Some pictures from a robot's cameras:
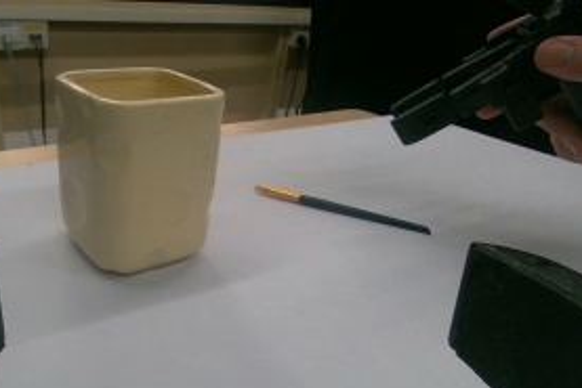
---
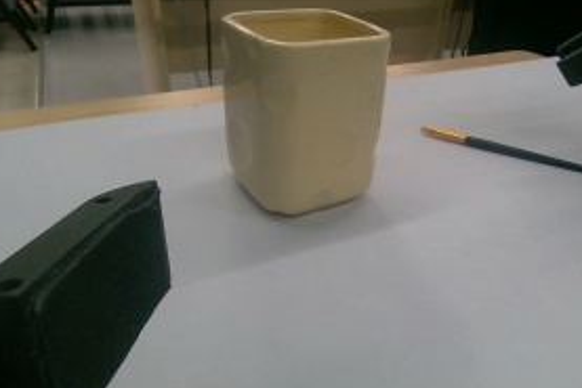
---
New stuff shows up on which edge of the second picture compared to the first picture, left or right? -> Left.
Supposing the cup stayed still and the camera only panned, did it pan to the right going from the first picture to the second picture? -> No.
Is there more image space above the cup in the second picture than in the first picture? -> No.
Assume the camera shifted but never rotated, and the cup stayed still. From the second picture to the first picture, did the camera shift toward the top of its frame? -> Yes.
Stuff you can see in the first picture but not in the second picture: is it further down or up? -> Up.
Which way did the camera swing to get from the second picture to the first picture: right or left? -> Right.
